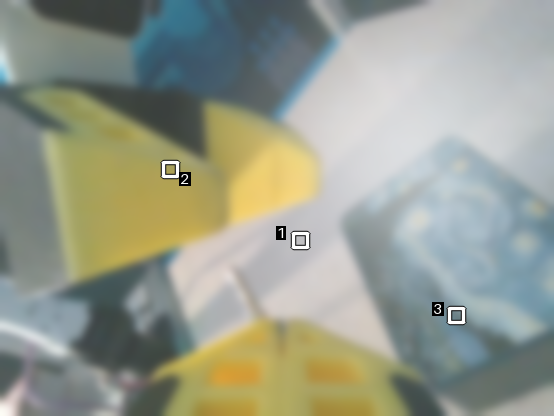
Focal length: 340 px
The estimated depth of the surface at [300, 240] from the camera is 481 millimeters.
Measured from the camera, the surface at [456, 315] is 209 millimeters away.
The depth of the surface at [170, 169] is 74 millimeters.
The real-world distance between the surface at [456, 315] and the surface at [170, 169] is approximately 205 millimeters.
